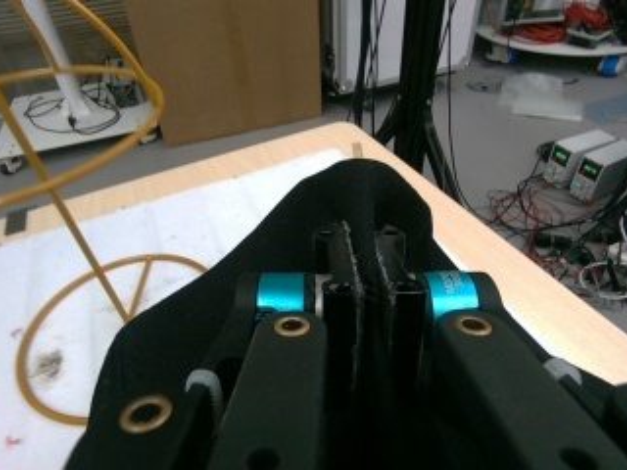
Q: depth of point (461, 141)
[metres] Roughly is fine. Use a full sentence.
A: The distance between the lens and point (461, 141) is 1.83 metres.
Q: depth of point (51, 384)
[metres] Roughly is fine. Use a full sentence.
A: The distance between the lens and point (51, 384) is 0.30 metres.
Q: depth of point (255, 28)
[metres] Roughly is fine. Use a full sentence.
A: The distance between the lens and point (255, 28) is 1.69 metres.
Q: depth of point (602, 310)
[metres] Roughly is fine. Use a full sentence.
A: The distance between the lens and point (602, 310) is 1.12 metres.
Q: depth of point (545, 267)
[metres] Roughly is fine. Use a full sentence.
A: The distance between the lens and point (545, 267) is 1.23 metres.
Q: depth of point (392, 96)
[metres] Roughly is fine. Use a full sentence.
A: The distance between the lens and point (392, 96) is 2.08 metres.
